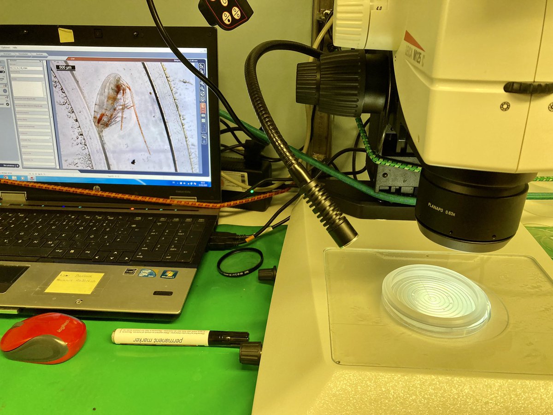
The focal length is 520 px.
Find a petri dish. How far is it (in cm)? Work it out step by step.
Location: (435, 300)
Endpoints: (382, 286), (489, 316)
Apparent size = sqrt((489 - 382)**2 + (316 - 286)**2) = 111 px
Actual size ~ 10.5 cm
Distance from the camera = focal length * actual size / apparent size = 520 * 10.5 / 111 = 49.2 cm
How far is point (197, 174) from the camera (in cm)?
77.3
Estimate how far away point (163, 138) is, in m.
0.76
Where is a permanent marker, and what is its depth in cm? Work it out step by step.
Location: (179, 337)
Endpoints: (111, 336), (248, 338)
Apparent size = sqrt((248 - 111)**2 + (338 - 336)**2) = 137 px
Actual size ~ 14.3 cm
Distance from the camera = focal length * actual size / apparent size = 520 * 14.3 / 137 = 54.3 cm
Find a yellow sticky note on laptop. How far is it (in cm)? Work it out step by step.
Location: (74, 282)
Endpoints: (44, 290), (101, 278)
Apparent size = sqrt((101 - 44)**2 + (290 - 278)**2) = 58 px
Actual size ~ 6.8 cm
Distance from the camera = focal length * actual size / apparent size = 520 * 6.8 / 58 = 61.0 cm
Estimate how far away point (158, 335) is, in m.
0.55
